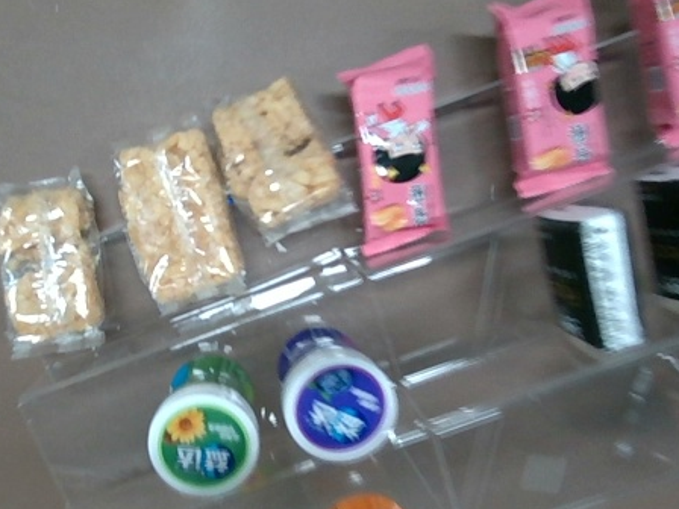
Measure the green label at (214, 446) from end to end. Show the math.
Physical size ≈ 4.2 cm
Endpoints: (161, 446), (246, 446)
Size in pixels = 246 − 161 = 85 px
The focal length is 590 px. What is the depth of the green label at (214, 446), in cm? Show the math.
Depth = focal length × physical size ÷ size in pixels = 590 × 4.2 ÷ 85 = 29.2 cm
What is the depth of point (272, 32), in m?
0.407
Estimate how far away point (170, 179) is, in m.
0.385
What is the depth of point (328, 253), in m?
0.435
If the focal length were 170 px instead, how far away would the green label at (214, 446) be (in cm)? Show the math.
Depth = focal length × physical size ÷ size in pixels = 170 × 4.2 ÷ 85 = 8.4 cm
